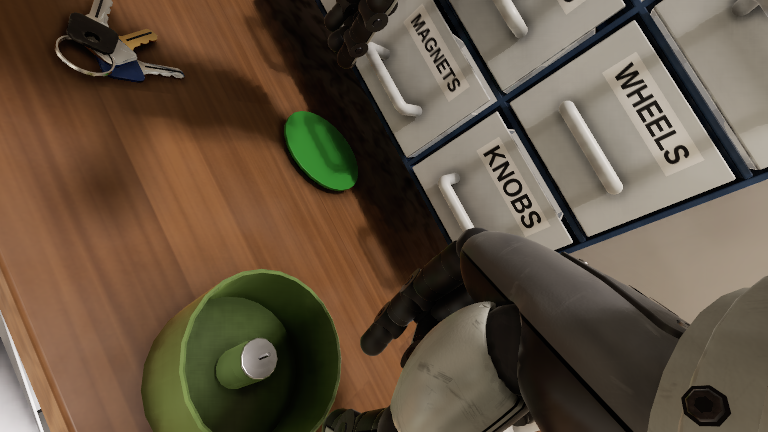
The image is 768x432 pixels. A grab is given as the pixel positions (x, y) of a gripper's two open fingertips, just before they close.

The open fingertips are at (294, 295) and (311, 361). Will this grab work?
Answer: No

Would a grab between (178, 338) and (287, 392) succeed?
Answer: No

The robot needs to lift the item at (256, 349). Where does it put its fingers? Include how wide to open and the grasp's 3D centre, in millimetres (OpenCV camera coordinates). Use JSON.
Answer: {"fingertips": [[226, 327], [248, 410]], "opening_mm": 42, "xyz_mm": [-75, 77, 176]}

